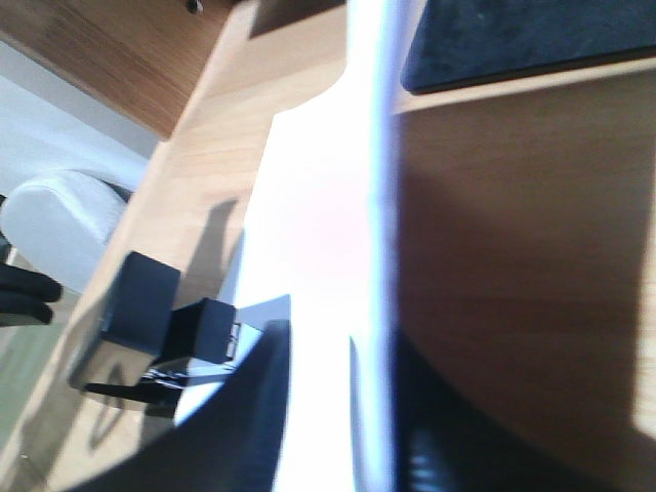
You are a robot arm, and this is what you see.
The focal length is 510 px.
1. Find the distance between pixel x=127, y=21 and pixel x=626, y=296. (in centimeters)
41 centimetres
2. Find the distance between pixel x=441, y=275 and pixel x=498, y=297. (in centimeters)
3 centimetres
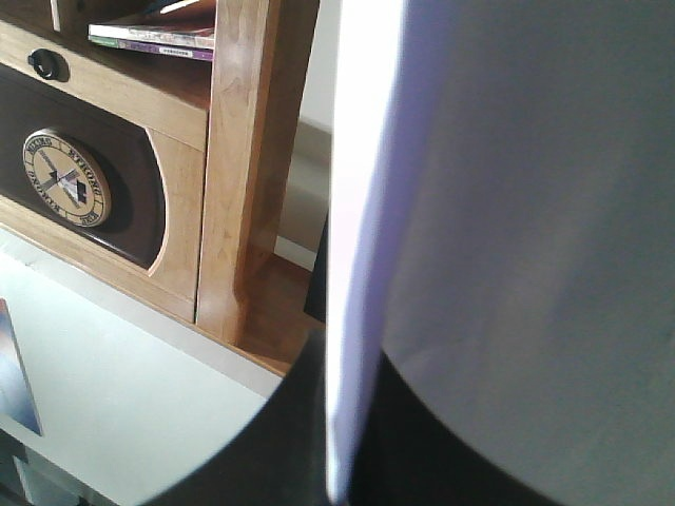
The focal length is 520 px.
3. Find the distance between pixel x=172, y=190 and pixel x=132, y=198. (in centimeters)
9 centimetres
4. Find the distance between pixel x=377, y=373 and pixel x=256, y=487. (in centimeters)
4 centimetres
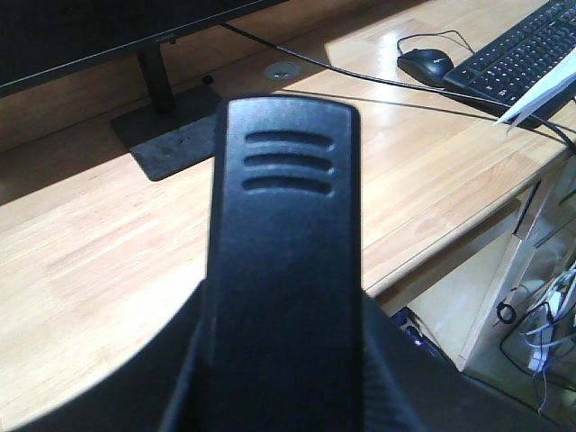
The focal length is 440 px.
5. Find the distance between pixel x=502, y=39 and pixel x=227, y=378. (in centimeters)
83 centimetres
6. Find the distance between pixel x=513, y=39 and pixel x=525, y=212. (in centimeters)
29 centimetres
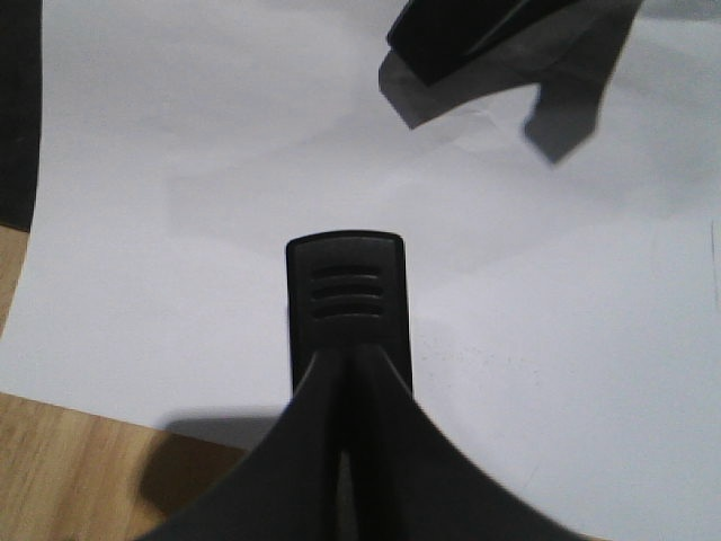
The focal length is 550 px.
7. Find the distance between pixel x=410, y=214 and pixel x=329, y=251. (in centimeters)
11 centimetres
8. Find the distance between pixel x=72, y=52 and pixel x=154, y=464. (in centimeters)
20 centimetres
